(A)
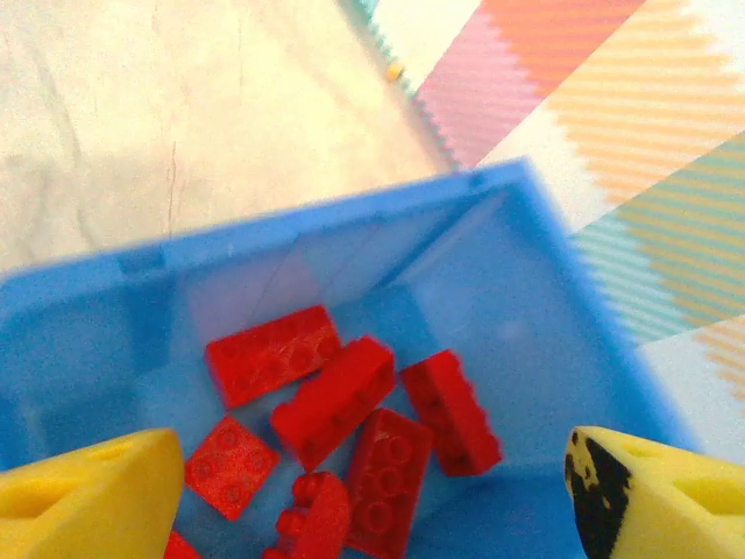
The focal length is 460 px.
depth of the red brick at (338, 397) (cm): 21
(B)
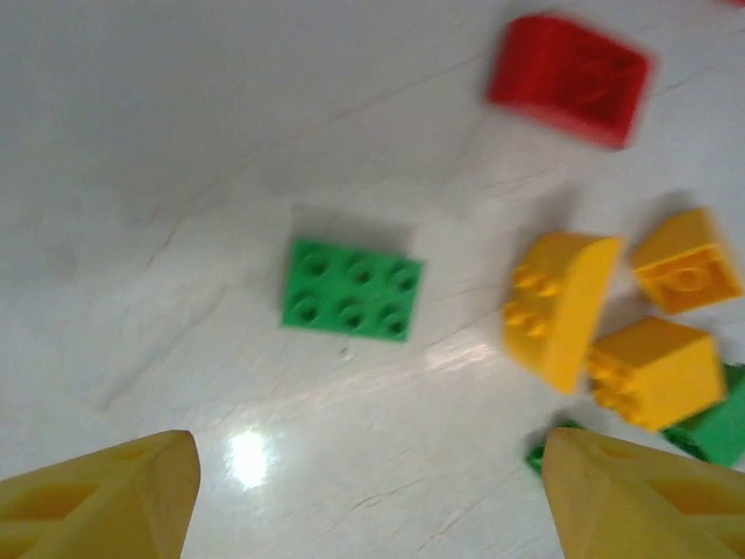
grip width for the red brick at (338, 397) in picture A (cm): 3
